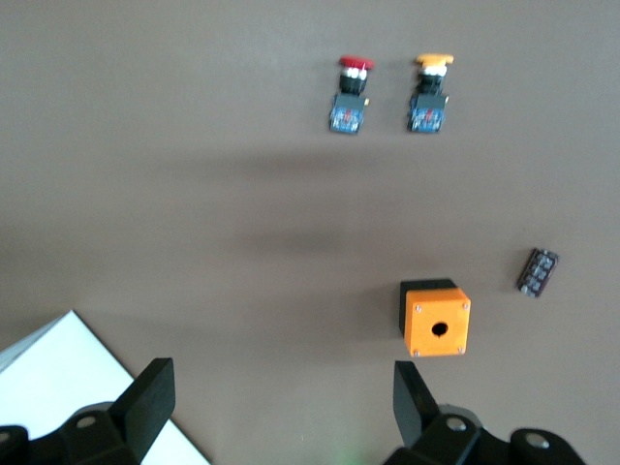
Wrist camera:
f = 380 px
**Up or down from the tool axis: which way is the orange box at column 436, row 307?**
down

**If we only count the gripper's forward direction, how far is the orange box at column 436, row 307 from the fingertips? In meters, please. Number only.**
0.292

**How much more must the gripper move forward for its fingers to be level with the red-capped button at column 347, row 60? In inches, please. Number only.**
10.2

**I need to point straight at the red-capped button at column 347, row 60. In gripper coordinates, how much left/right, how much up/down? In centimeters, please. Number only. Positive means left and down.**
-5.0, -21.6

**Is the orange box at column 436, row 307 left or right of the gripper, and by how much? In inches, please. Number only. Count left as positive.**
-6.6

